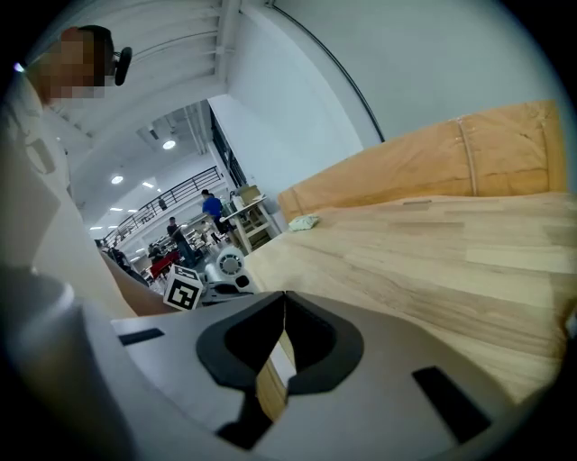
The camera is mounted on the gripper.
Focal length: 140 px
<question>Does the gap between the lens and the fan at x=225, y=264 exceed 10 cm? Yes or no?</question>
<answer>yes</answer>
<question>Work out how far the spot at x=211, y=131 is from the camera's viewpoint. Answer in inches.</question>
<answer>164.5 in</answer>
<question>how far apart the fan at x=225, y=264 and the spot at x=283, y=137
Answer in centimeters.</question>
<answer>117.2 cm</answer>
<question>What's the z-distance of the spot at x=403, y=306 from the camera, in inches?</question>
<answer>6.7 in</answer>
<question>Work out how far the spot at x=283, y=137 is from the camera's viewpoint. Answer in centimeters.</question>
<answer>105.7 cm</answer>
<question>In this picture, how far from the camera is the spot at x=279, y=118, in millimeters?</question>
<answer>948 mm</answer>
